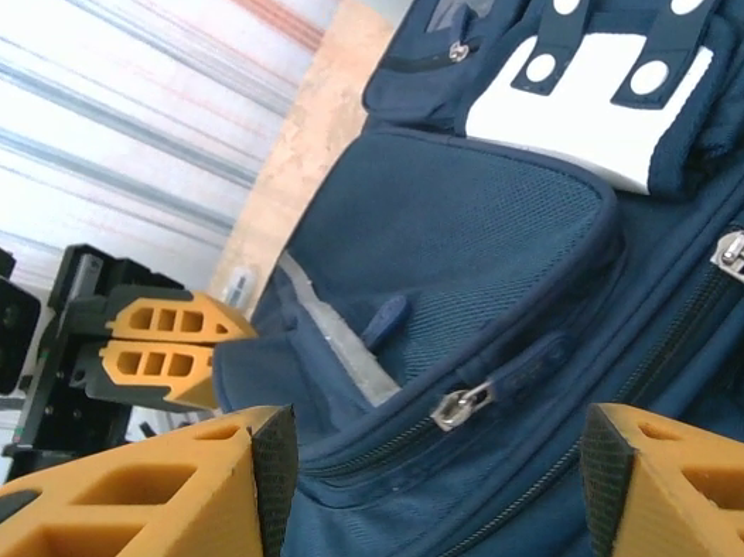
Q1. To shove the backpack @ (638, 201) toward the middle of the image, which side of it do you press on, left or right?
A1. right

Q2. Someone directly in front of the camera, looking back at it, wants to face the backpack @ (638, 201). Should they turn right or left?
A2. left

